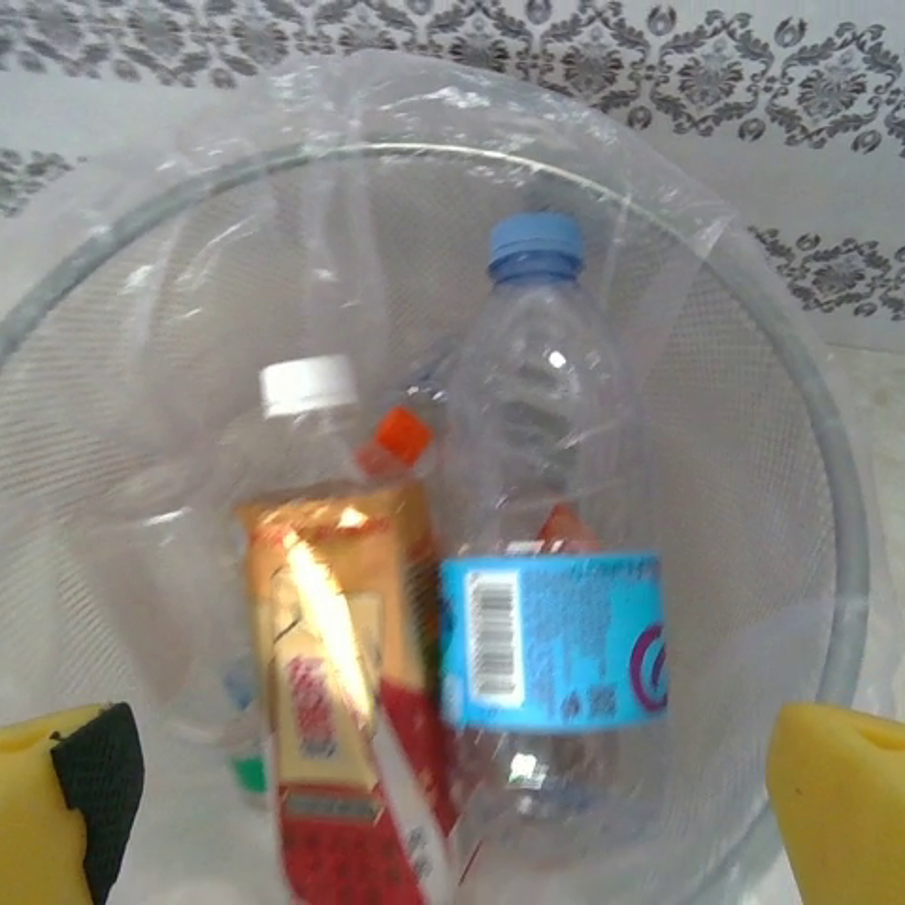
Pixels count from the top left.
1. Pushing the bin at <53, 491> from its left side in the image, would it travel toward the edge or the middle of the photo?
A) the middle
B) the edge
A)
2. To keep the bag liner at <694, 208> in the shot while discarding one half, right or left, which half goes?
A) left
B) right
A)
